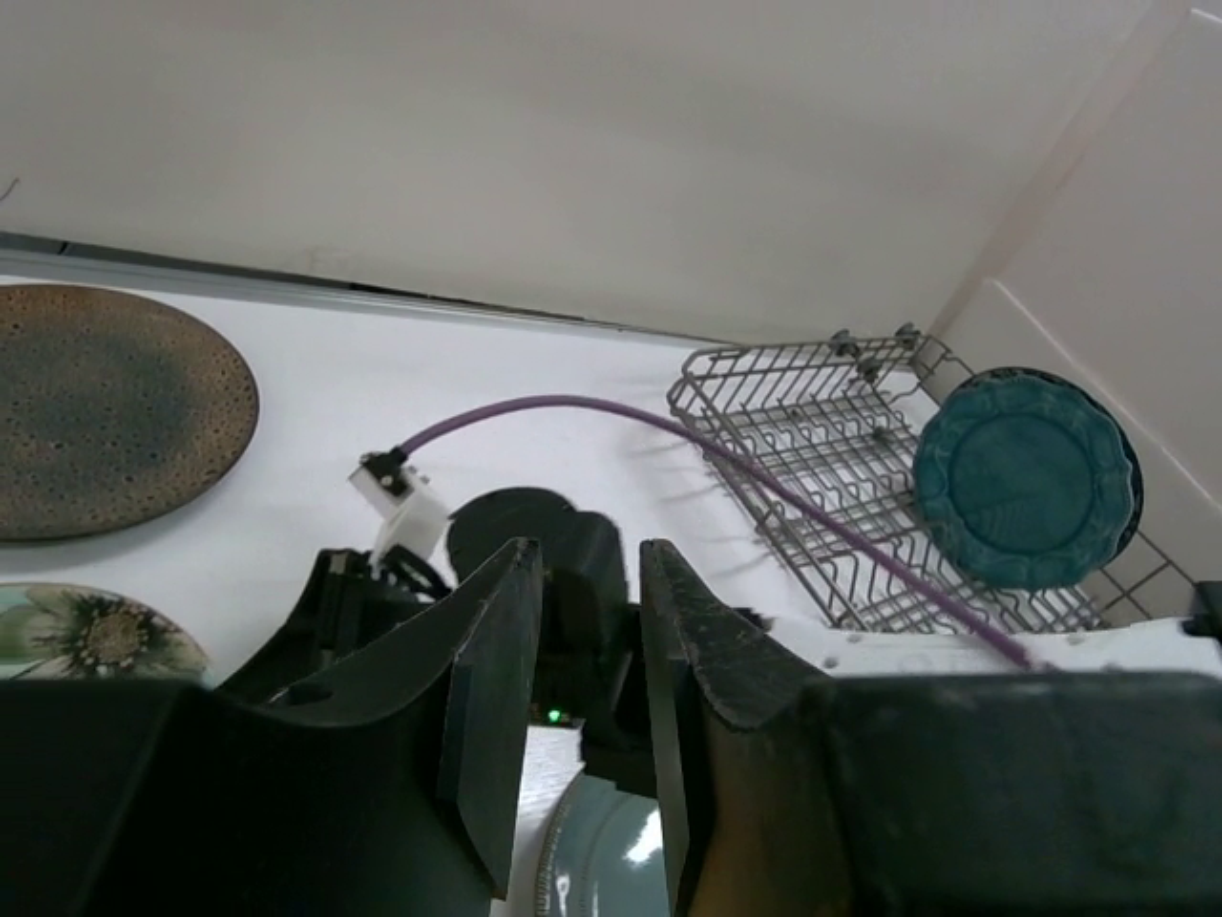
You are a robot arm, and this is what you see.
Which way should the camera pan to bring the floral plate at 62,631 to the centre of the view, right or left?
left

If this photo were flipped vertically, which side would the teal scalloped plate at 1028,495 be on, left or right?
right

